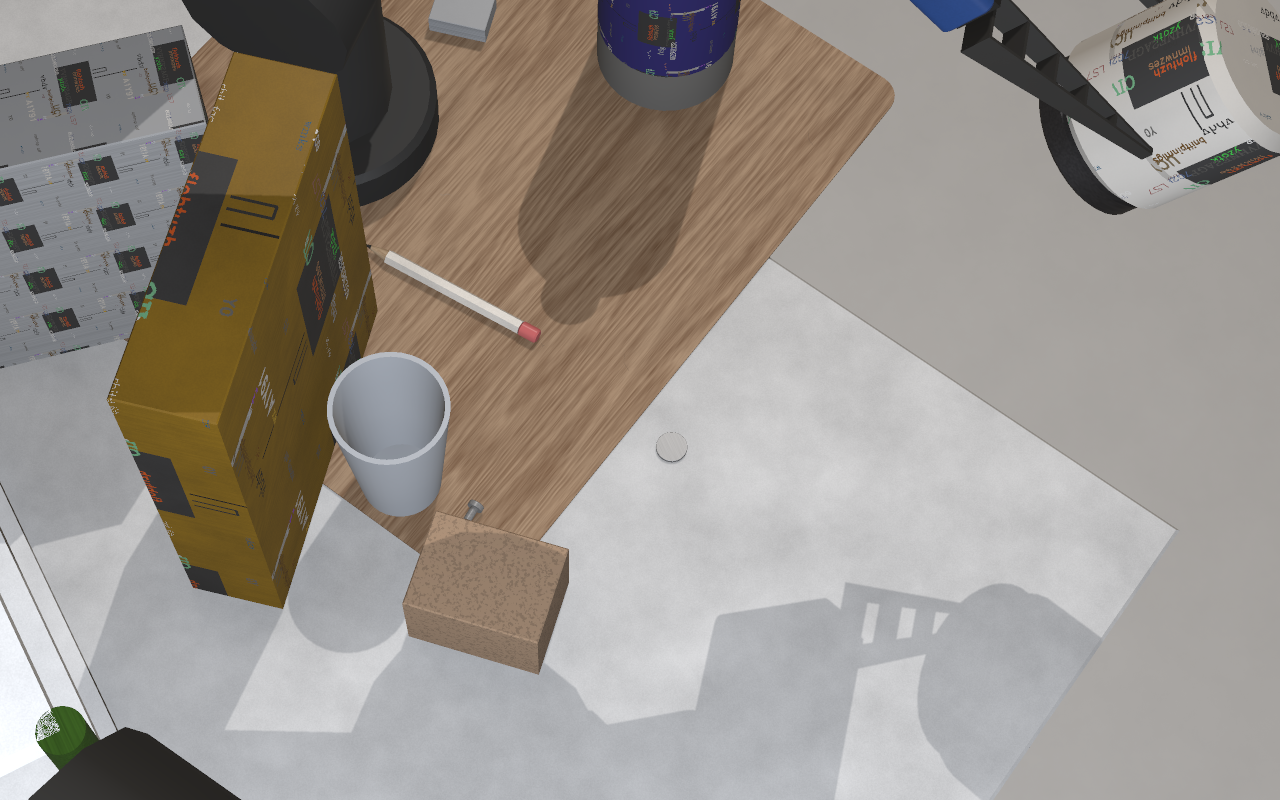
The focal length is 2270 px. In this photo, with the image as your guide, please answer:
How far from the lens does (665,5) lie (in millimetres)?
1328

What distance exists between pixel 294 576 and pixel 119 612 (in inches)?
3.97

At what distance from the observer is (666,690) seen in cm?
128.4

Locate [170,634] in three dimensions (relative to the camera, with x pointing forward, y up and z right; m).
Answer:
(1.289, -0.133, -0.267)

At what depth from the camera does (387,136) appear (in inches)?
54.42

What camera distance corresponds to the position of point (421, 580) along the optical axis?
4.076 ft

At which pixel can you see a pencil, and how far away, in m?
(458, 294), 1.370 m

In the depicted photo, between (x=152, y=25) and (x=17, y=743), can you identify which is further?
(x=152, y=25)

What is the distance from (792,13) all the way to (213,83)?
40.88 inches

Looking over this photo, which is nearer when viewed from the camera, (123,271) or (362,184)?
(123,271)

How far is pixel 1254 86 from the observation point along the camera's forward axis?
1.039 metres

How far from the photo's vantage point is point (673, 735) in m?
1.274

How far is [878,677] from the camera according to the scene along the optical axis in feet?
4.236

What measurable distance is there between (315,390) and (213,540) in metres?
0.101

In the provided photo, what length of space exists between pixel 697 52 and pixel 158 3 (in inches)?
14.04

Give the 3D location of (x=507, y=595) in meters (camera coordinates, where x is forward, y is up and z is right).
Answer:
(1.240, -0.107, -0.073)

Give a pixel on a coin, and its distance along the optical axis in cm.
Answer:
[671,447], 134.2 cm

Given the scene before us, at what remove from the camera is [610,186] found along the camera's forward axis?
55.63 inches
